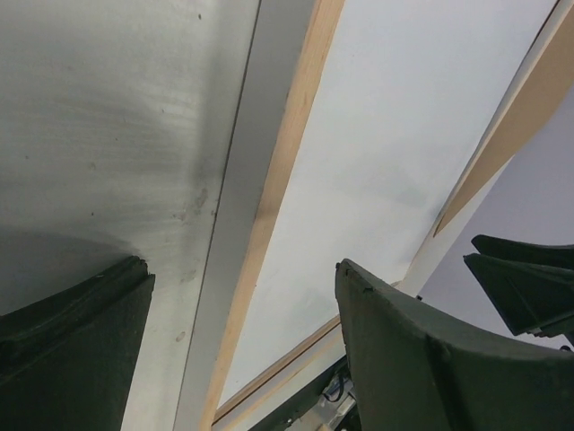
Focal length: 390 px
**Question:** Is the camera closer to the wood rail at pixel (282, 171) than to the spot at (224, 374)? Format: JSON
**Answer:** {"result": true}

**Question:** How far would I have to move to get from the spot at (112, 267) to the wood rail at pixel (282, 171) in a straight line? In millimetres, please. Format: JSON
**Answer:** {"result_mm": 69}

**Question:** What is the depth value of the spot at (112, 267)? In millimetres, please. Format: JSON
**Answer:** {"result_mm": 126}

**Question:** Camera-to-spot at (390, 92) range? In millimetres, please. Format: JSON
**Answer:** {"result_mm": 226}

